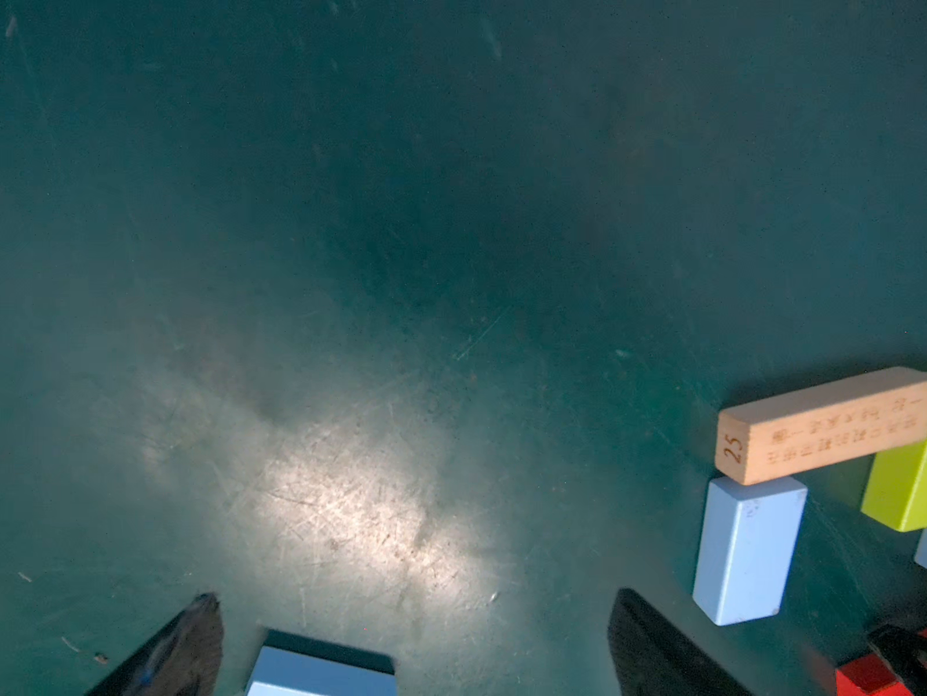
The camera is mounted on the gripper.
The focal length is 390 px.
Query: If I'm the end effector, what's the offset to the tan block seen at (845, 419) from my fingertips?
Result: Right by 0.155 m / up by 0.007 m / forward by 0.054 m.
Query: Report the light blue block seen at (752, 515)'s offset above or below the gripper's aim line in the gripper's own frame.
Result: Down by 0.029 m.
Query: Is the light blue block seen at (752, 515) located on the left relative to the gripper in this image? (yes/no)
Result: No.
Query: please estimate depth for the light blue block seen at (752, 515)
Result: Approx. 0.149 m.
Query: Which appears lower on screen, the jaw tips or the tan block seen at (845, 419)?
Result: The jaw tips.
